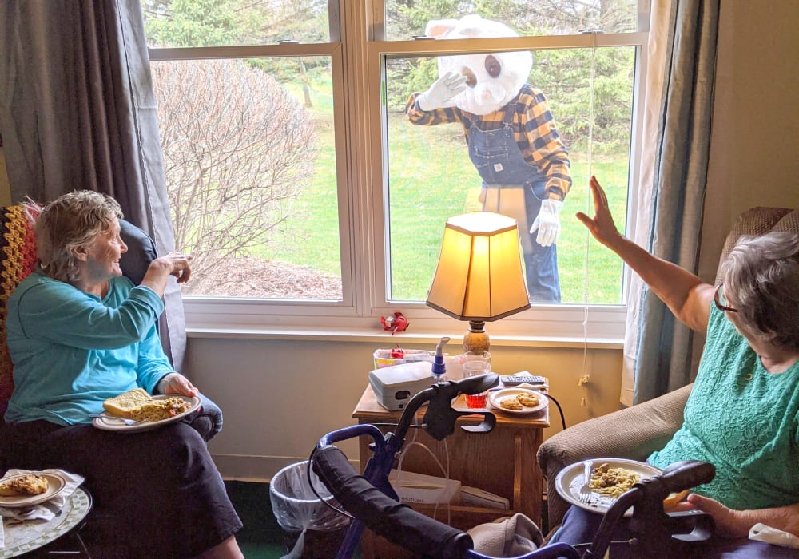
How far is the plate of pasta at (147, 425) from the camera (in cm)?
174.0
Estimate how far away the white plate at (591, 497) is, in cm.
151.7
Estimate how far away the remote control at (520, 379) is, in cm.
206.4
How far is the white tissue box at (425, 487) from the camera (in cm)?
199.9
